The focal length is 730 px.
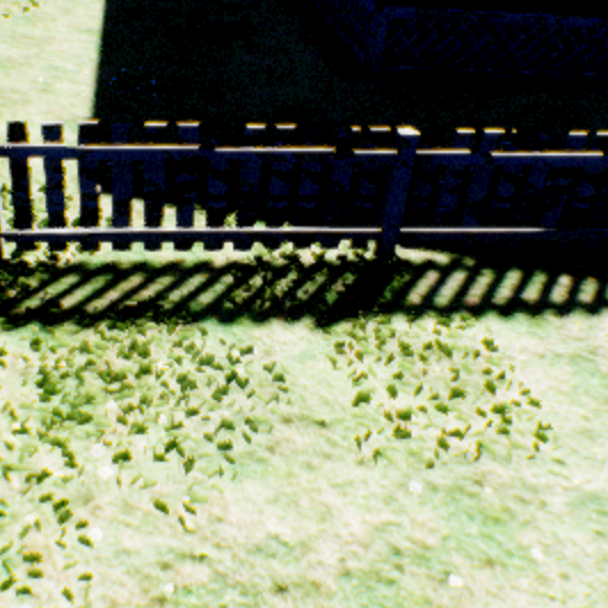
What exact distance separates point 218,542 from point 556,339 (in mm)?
3441

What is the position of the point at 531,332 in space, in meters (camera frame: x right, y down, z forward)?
(1.89, 0.19, 6.38)

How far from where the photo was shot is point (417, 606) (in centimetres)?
423

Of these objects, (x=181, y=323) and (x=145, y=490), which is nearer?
(x=145, y=490)

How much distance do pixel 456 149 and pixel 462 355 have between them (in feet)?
6.10

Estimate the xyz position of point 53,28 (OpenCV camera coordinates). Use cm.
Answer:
(-430, -474, 1176)

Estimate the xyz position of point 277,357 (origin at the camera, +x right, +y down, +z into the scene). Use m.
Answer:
(-0.22, 0.38, 5.70)

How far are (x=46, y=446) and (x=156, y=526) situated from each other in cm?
93

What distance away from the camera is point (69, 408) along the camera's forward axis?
16.4ft

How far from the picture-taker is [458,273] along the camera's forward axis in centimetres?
700

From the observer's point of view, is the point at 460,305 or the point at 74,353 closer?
the point at 74,353

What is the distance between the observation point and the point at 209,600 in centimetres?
408

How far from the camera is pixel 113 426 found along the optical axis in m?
4.92

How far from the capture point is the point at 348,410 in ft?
17.5

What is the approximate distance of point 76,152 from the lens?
5766mm

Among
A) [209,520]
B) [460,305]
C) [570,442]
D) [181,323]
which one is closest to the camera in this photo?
[209,520]

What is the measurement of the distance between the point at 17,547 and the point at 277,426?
5.87 ft

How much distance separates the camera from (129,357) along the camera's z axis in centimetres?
542

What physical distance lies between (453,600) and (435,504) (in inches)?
24.6

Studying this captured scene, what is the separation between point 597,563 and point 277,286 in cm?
313

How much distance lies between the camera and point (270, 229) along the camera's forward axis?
6.64 m

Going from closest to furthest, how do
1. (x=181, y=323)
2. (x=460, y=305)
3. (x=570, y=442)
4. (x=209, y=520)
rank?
(x=209, y=520)
(x=570, y=442)
(x=181, y=323)
(x=460, y=305)
